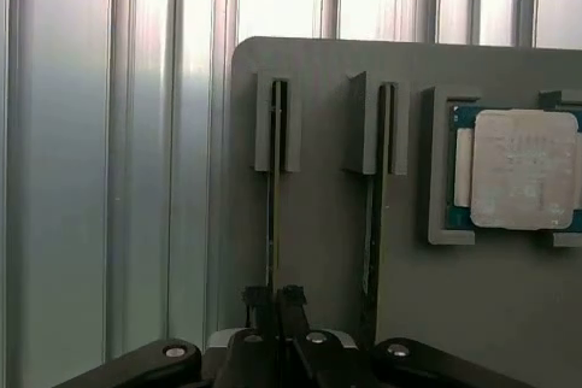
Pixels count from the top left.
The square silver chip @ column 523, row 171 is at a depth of 17.0 centimetres.
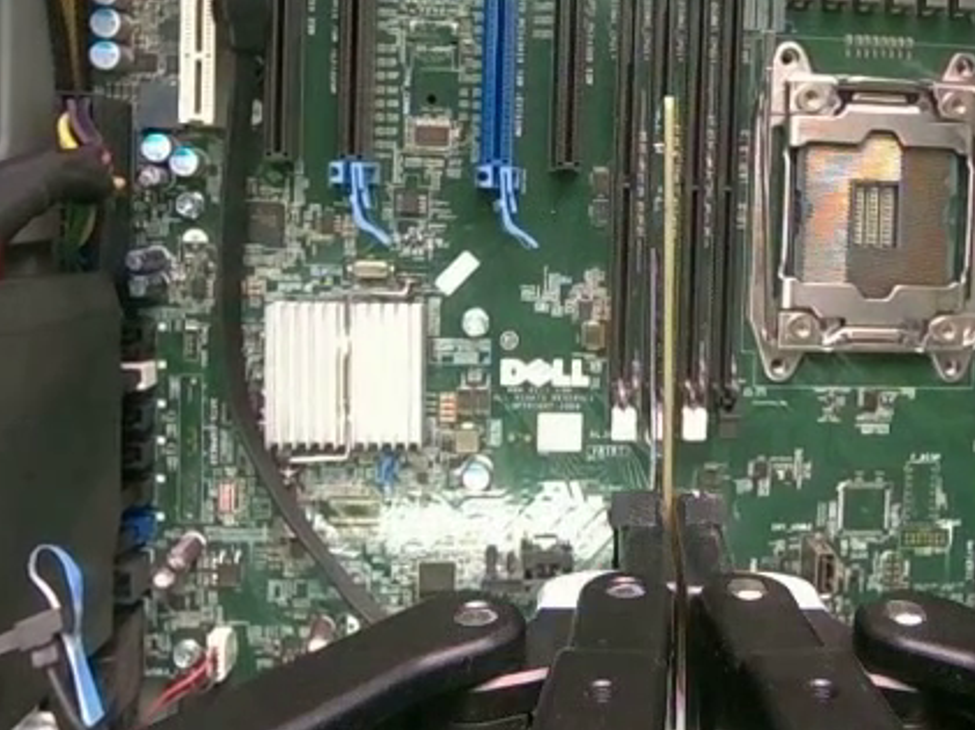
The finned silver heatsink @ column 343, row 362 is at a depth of 26.1 centimetres.
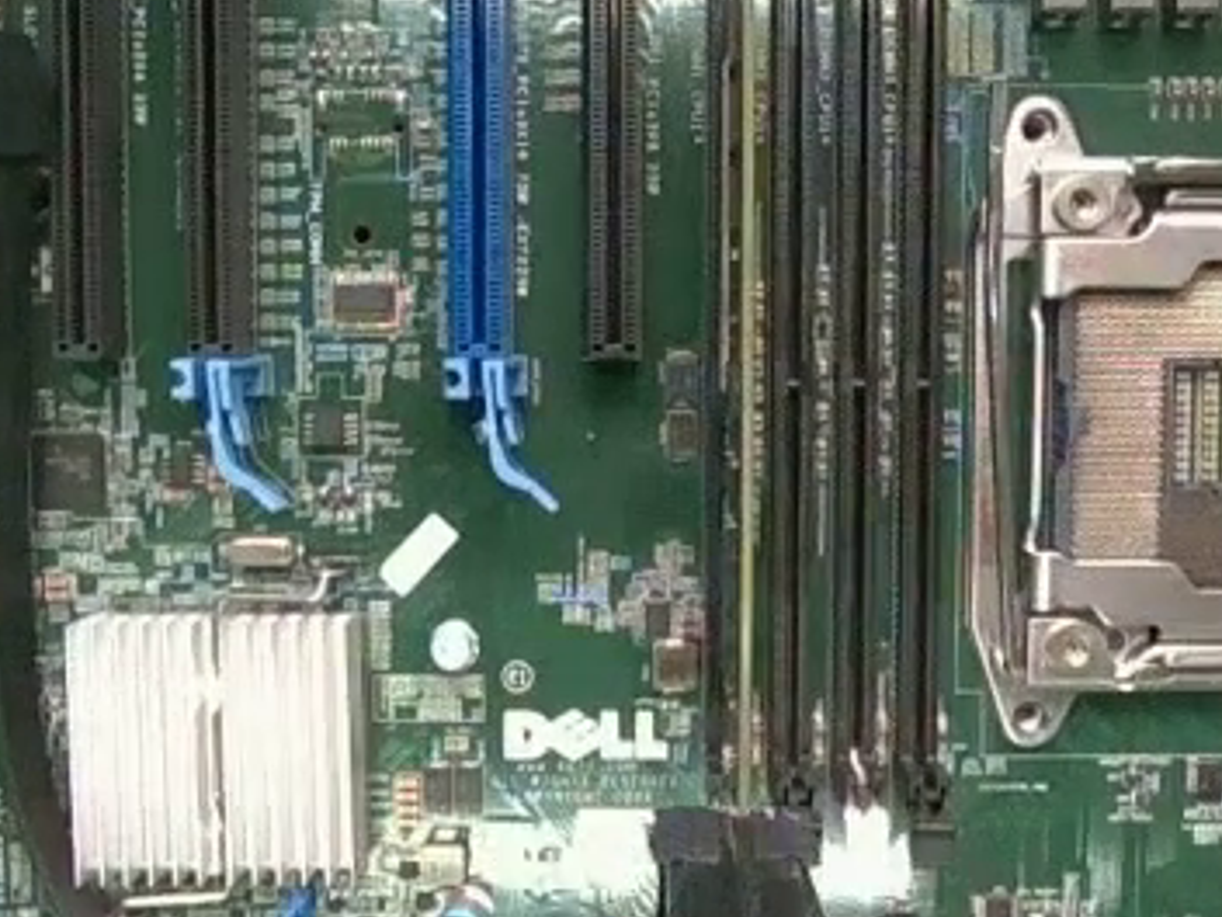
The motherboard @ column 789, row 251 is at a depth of 21.5 centimetres.
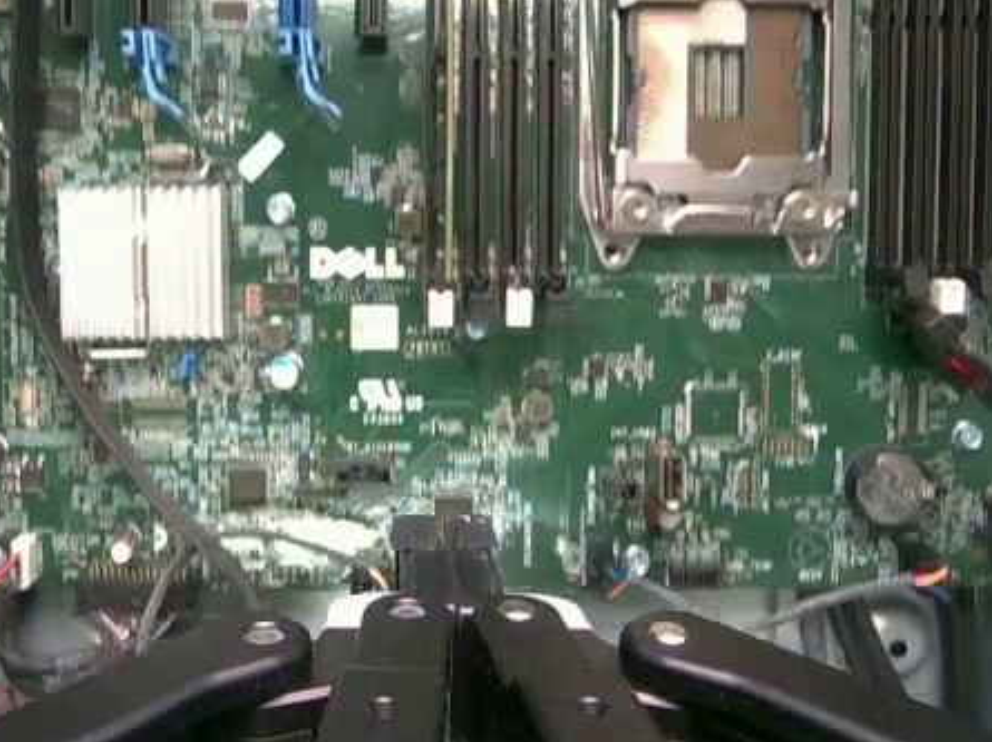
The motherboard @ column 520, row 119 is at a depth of 24.2 centimetres.
